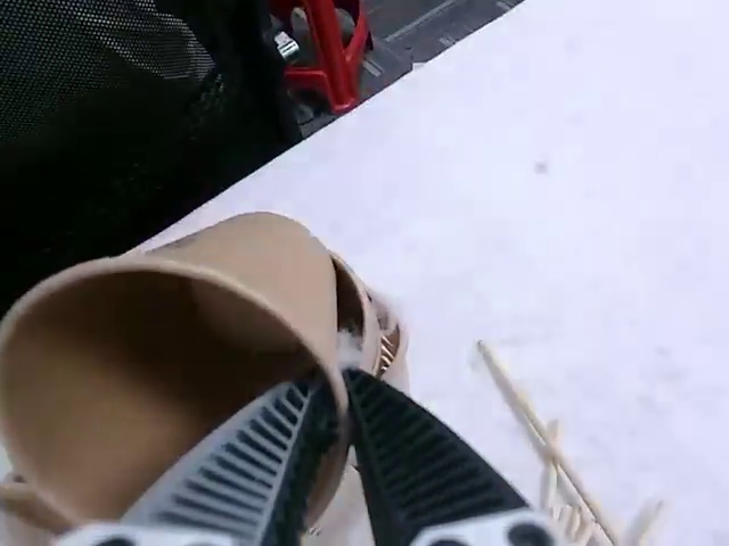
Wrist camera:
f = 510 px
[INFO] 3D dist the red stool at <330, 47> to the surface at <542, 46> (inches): 37.0
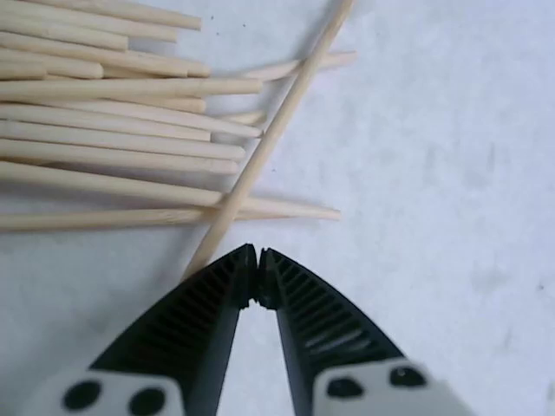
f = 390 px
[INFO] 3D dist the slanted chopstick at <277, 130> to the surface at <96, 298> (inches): 3.7
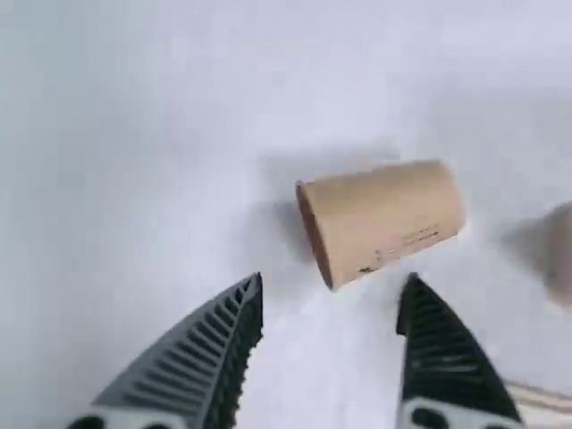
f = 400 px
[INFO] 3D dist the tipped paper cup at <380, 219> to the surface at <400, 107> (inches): 4.6
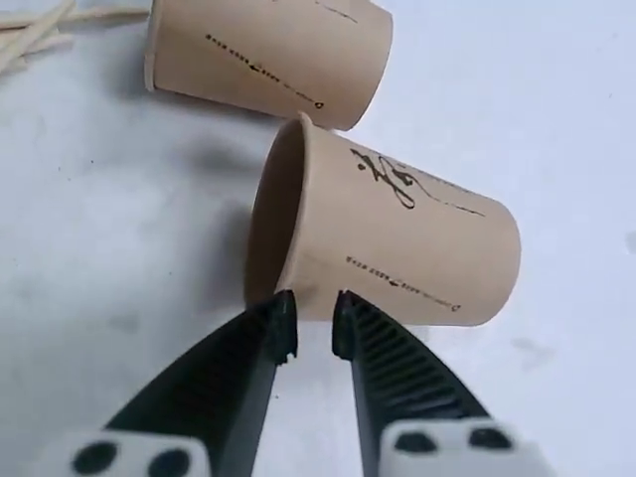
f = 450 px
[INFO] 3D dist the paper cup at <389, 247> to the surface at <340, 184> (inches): 0.9
